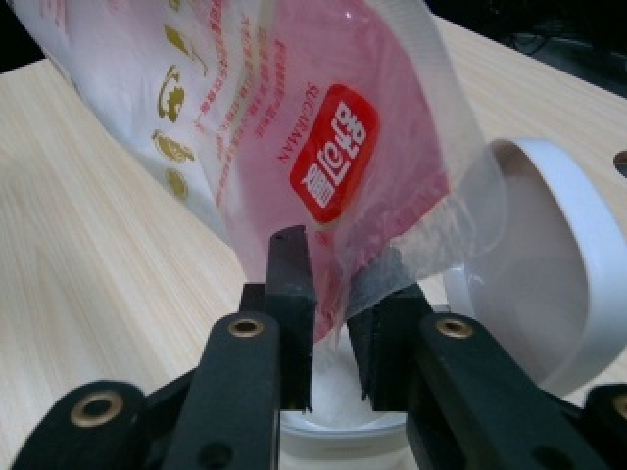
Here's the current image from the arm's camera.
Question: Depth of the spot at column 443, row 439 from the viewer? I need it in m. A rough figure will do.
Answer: 0.07

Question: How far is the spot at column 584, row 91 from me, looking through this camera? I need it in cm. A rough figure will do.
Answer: 45

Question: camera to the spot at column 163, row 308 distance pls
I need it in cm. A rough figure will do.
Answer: 29

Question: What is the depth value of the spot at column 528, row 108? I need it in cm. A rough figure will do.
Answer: 43

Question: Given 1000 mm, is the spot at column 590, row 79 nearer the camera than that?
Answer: no

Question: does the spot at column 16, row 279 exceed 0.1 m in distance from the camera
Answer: yes

